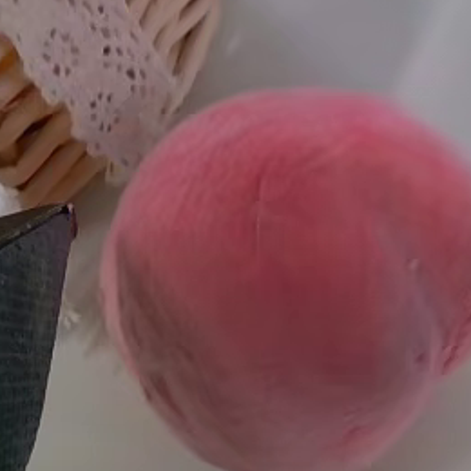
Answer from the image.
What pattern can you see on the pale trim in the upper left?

Lacy flower-like cut-outs

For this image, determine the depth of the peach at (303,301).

11cm

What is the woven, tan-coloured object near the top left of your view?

It looks like a wicker basket.

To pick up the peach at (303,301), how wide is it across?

6cm

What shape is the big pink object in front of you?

It is round, roughly like a ball.

